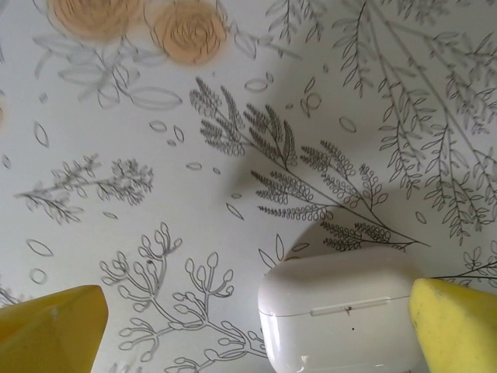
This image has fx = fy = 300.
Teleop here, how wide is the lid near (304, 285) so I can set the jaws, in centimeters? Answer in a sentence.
The lid near (304, 285) is approximately 1.8 centimetres in width.

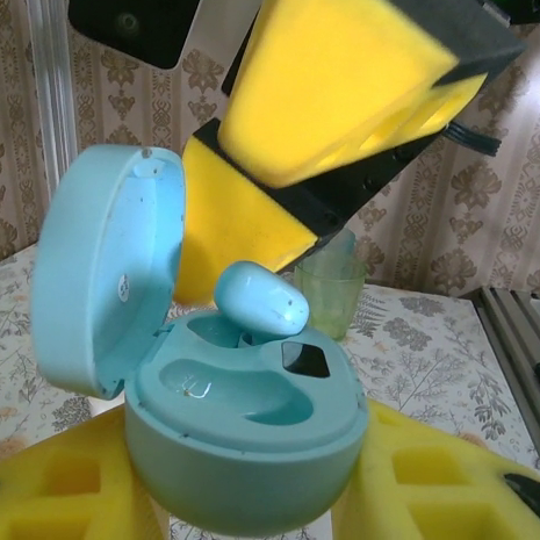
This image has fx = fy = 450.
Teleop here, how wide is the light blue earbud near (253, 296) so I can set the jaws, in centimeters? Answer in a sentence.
The light blue earbud near (253, 296) is approximately 1.3 centimetres in width.

